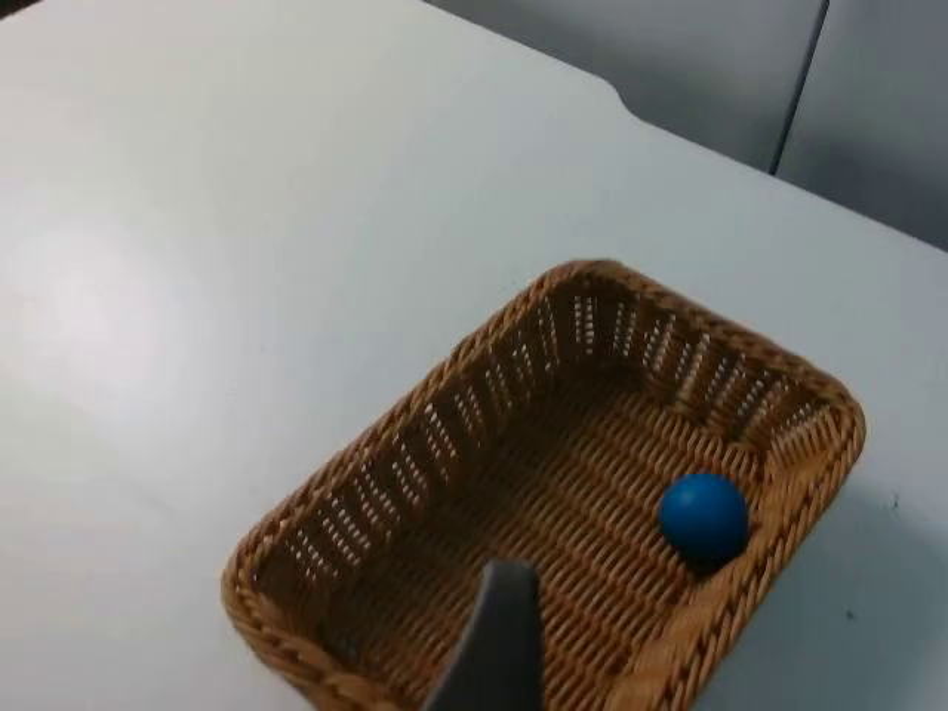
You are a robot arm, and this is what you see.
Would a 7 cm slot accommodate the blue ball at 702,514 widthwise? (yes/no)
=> yes
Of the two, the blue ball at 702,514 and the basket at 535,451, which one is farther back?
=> The basket is further away.
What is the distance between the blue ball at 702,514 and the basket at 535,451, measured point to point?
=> Somewhere around 10.7 cm.
